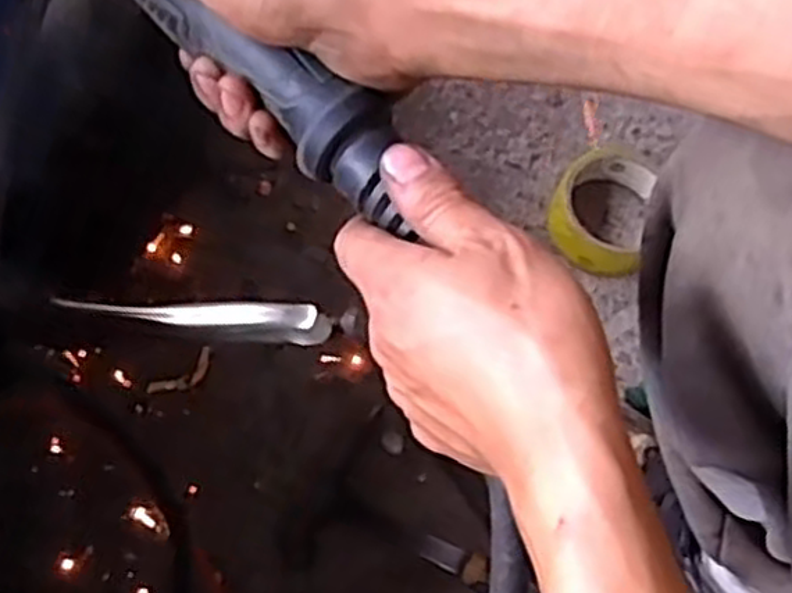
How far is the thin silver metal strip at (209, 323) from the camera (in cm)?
47.1
